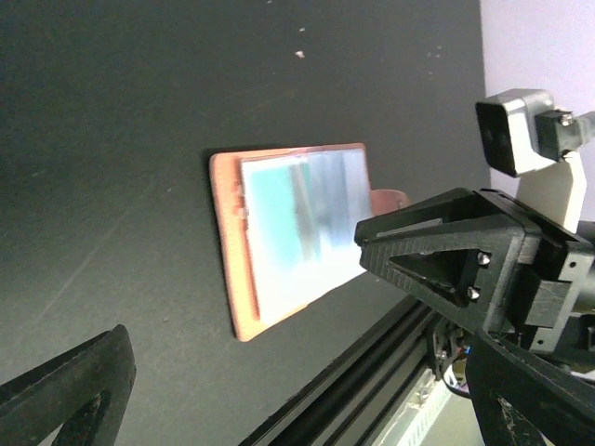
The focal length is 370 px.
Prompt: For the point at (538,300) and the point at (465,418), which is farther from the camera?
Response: Of the two, the point at (538,300) and the point at (465,418), the farther is the point at (465,418).

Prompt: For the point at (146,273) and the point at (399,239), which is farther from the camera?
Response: Of the two, the point at (146,273) and the point at (399,239), the farther is the point at (399,239).

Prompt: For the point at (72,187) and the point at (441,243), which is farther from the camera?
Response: Of the two, the point at (72,187) and the point at (441,243), the farther is the point at (441,243).

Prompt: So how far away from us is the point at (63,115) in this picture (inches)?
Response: The camera sees the point at (63,115) at a depth of 5.5in.

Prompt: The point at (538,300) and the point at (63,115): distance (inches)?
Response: The distance separating the point at (538,300) and the point at (63,115) is roughly 8.8in.

